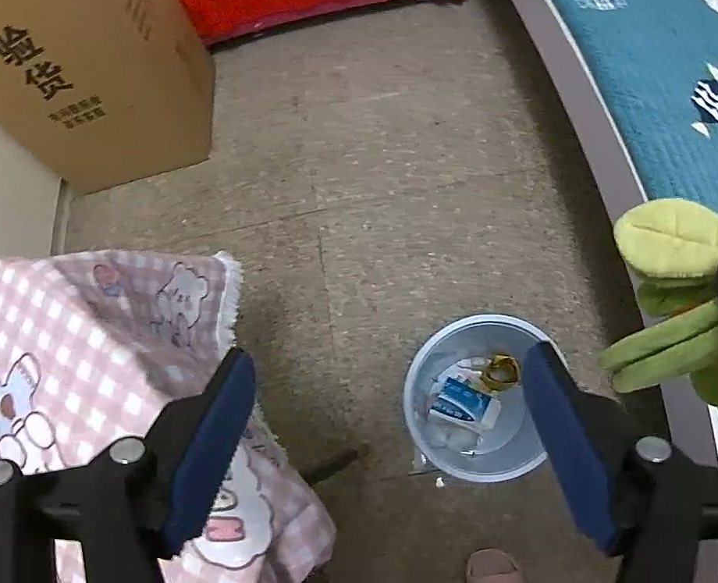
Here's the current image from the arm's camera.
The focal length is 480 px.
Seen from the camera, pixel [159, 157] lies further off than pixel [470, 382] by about 25.2 cm.
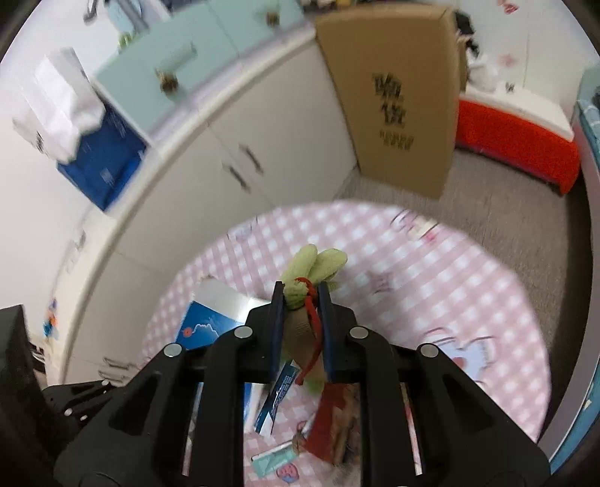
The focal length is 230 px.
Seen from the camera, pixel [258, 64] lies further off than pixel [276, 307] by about 48.5 cm.
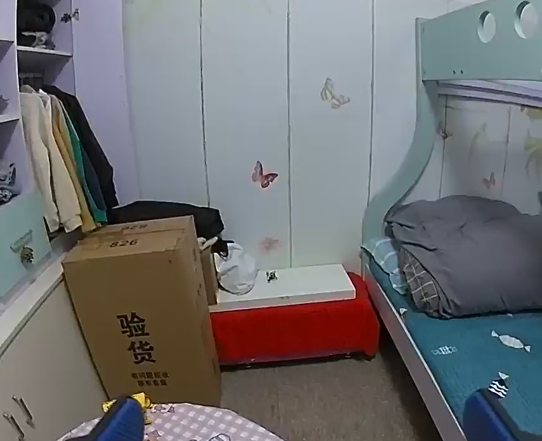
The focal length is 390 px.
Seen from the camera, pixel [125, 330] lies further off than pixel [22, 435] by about 49.6 cm.
